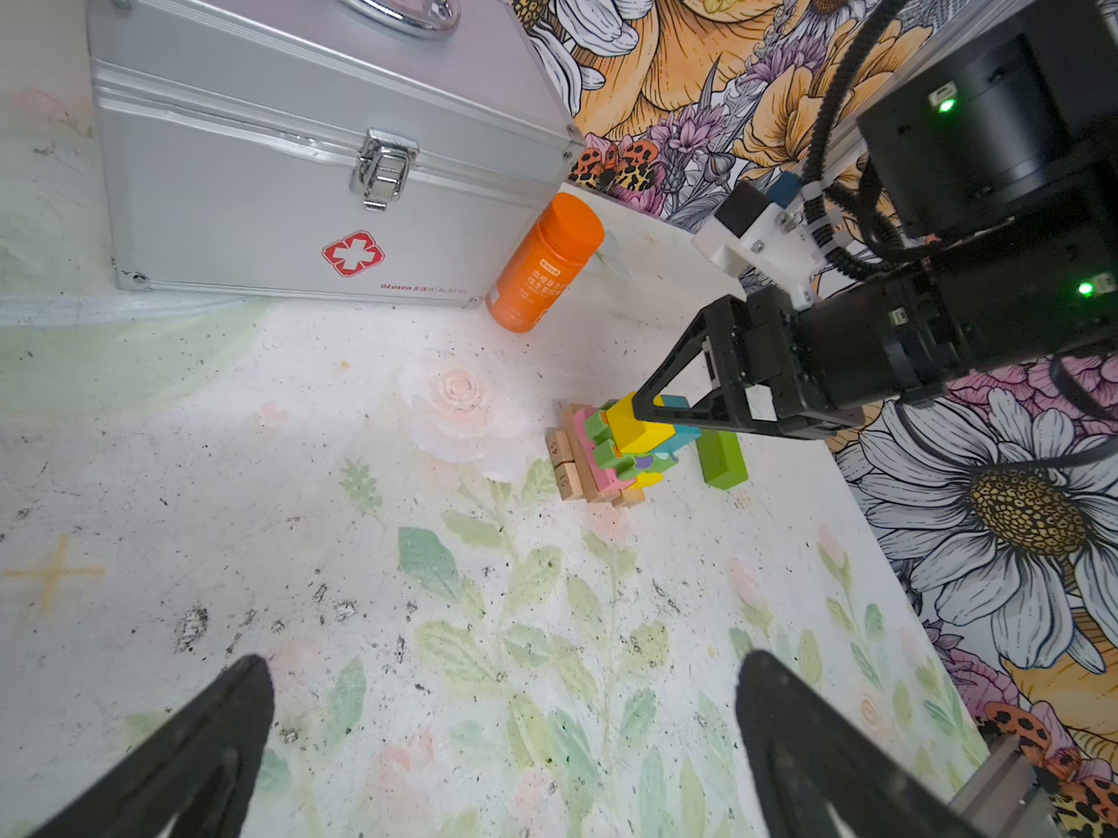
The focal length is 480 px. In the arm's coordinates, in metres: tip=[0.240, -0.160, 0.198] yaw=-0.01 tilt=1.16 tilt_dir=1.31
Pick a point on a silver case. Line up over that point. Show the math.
Silver case: pixel (286, 185)
Spot straight below the gripper: (307, 745)
Error right in the image ≈ -0.081 m
Error up in the image ≈ 0.232 m
Image right, in the arm's axes = (cos(yaw), sin(yaw)) = (cos(-0.01), sin(-0.01)) = (1.000, -0.010)
Image up, in the arm's axes = (-sin(yaw), cos(yaw)) = (0.010, 1.000)
Move = error right · image right + error up · image up = -0.081 · (1.000, -0.010) + 0.232 · (0.010, 1.000) = (-0.079, 0.233) m
Goal = tip + move = (0.240, -0.160) + (-0.079, 0.233) = (0.161, 0.073) m
Distance to move = √((-0.079)² + 0.233²) = 0.246 m
Lined up before the move (within 0.02 m)? 0.246 ≥ 0.02, so no
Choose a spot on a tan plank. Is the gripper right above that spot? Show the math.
Tan plank: pixel (558, 446)
Spot straight below the gripper: (307, 745)
Error right in the image ≈ 0.146 m
Error up in the image ≈ 0.188 m
Image right, in the arm's axes = (cos(yaw), sin(yaw)) = (cos(-0.01), sin(-0.01)) = (1.000, -0.010)
Image up, in the arm's axes = (-sin(yaw), cos(yaw)) = (0.010, 1.000)
Move = error right · image right + error up · image up = 0.146 · (1.000, -0.010) + 0.188 · (0.010, 1.000) = (0.148, 0.187) m
Goal = tip + move = (0.240, -0.160) + (0.148, 0.187) = (0.388, 0.027) m
Distance to move = √(0.148² + 0.187²) = 0.238 m
Lined up (within 0.02 m)? 0.238 ≥ 0.02, so no
